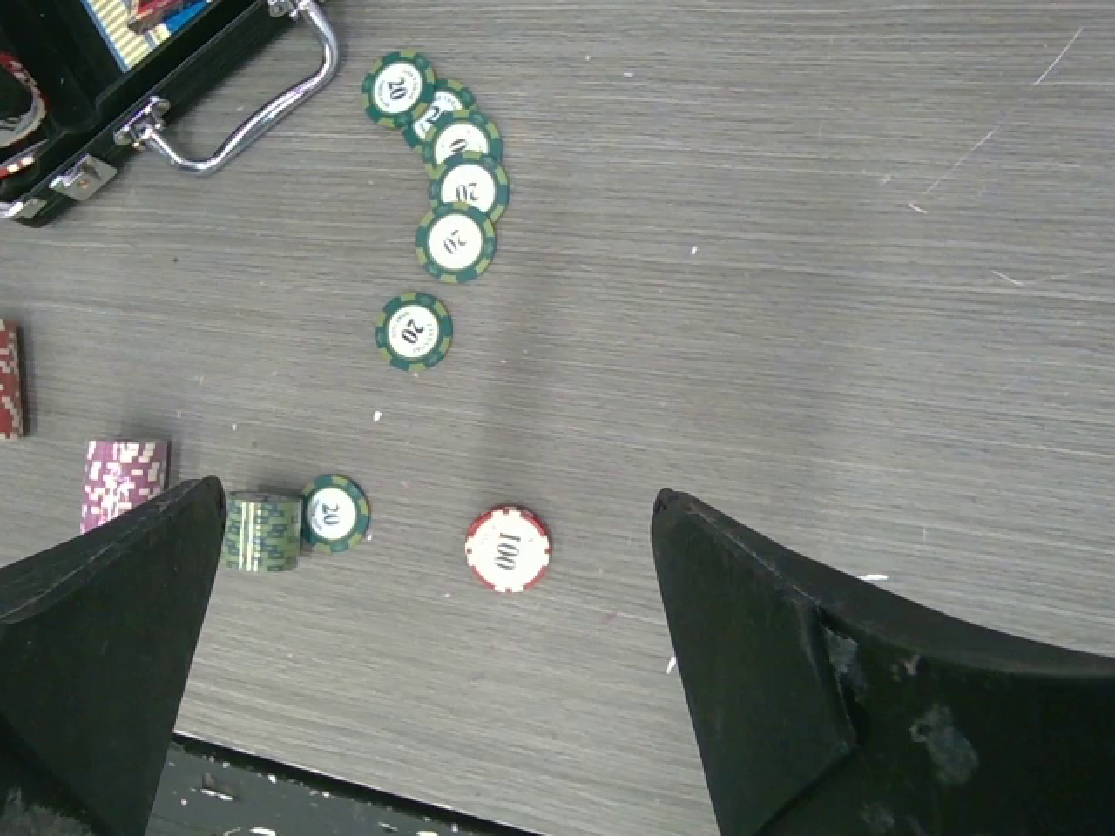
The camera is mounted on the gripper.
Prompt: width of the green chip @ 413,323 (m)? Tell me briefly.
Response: That'd be about 0.040m.

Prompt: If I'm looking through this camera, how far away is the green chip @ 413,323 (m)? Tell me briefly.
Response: Its depth is about 0.381m.

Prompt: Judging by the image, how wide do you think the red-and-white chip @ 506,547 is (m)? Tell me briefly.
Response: 0.040m or so.

